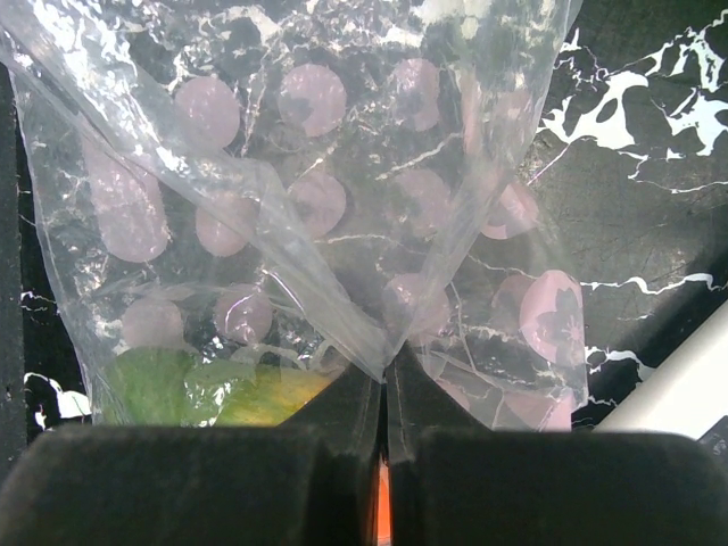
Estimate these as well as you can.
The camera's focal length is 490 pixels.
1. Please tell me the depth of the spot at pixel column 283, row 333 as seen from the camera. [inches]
The depth is 7.8 in.
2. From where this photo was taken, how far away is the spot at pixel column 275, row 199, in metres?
Roughly 0.197 m.
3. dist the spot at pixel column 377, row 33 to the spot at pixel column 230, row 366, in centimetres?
Estimated: 14.1 cm.
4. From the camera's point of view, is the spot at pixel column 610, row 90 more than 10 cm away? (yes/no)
Yes.
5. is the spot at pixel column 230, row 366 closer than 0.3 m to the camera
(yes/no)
Yes.
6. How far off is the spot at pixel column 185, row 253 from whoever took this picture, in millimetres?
208 mm or so.
